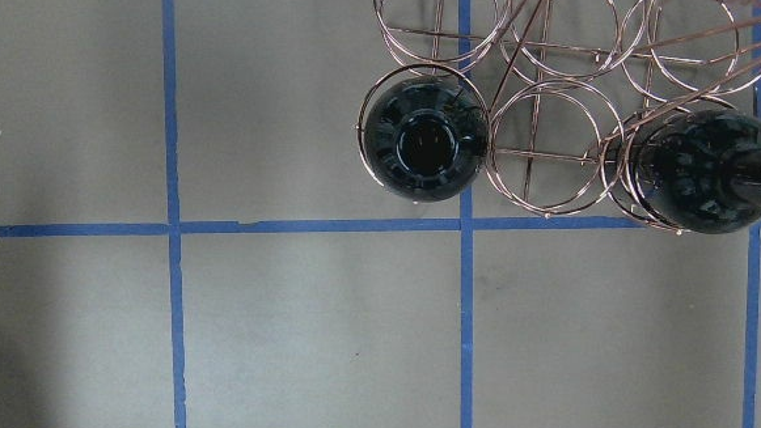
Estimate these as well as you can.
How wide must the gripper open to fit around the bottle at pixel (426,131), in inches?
2.7in
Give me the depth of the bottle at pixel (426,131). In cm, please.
24.3cm
